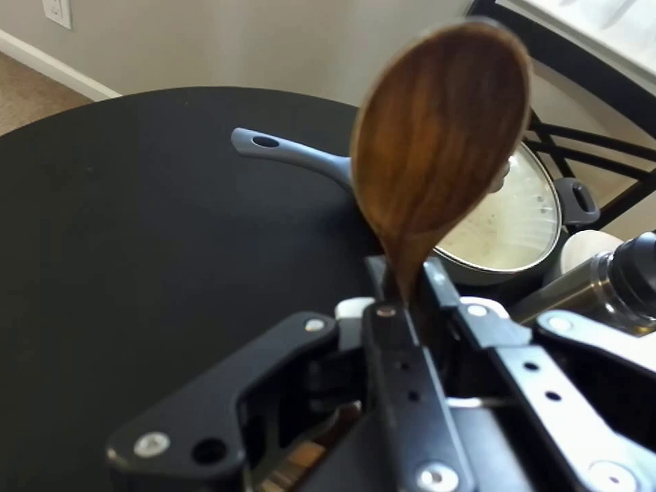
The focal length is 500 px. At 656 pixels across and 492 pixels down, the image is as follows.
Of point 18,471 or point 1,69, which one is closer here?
point 18,471

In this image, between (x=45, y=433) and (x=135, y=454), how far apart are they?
44.8 centimetres

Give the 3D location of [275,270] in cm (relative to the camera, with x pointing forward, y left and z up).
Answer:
(60.1, 6.4, -3.0)

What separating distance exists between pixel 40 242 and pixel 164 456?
0.529 m

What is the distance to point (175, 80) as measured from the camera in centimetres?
132.9

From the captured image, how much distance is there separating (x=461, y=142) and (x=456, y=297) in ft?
0.141

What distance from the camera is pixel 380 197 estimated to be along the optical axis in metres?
0.147

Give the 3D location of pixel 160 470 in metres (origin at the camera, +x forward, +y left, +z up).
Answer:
(0.079, 0.026, -0.036)

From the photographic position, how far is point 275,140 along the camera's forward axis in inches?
22.51

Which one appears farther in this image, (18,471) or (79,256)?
(79,256)

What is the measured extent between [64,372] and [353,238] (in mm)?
367

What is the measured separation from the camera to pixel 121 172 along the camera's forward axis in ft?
1.971

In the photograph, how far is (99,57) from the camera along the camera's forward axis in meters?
1.379

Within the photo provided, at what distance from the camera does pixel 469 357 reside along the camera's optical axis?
0.116 meters

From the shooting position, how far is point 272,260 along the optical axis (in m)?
0.607

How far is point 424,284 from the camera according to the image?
15.2 cm

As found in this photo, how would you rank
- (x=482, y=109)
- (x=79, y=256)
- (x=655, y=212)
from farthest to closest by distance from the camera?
(x=655, y=212), (x=79, y=256), (x=482, y=109)

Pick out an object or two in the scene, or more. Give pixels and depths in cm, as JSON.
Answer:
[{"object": "dark wooden spoon", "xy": [439, 129], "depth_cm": 13.7}]
